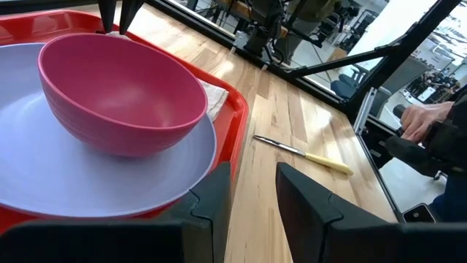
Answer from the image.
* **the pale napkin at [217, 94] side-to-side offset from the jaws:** left 1.8 inches
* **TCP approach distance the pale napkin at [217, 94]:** 13.9 inches
